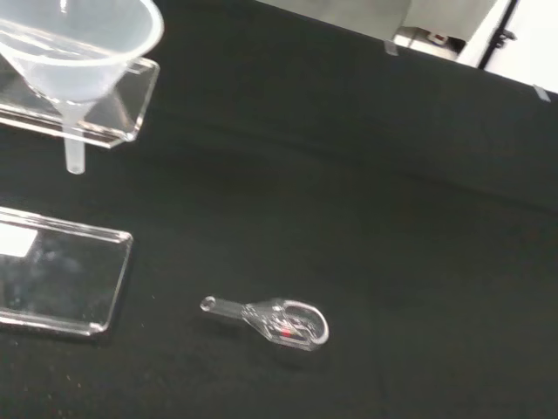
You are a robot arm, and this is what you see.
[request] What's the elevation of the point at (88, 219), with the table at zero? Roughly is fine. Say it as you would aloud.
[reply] zero centimetres
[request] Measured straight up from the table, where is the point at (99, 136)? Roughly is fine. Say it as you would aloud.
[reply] eighteen centimetres
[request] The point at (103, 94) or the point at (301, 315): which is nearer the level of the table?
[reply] the point at (301, 315)
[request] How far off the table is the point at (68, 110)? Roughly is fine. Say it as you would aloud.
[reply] nineteen centimetres
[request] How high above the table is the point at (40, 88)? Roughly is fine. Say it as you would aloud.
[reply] nineteen centimetres
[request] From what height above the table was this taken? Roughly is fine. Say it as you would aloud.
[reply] thirty-eight centimetres
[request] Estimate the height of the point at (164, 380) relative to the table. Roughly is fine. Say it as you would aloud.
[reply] zero centimetres
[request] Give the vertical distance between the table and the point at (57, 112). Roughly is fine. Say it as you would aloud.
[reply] nineteen centimetres
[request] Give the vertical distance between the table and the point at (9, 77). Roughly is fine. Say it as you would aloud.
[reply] eighteen centimetres
